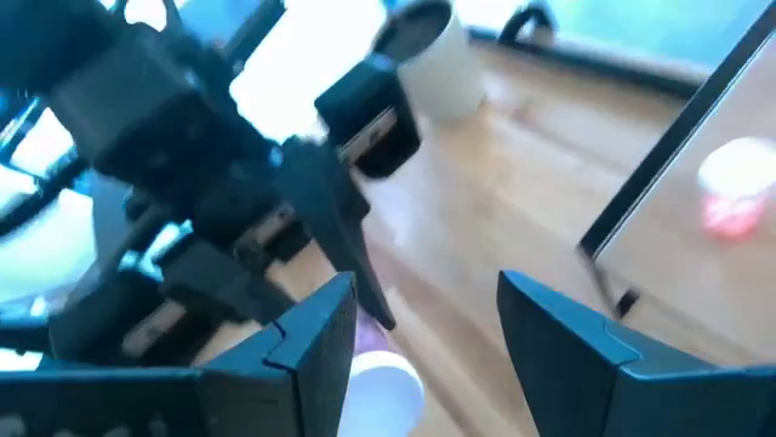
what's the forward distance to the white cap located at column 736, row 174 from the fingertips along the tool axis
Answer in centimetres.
About 7.7 centimetres.
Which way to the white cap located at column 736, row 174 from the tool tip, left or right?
Confirmed: right.
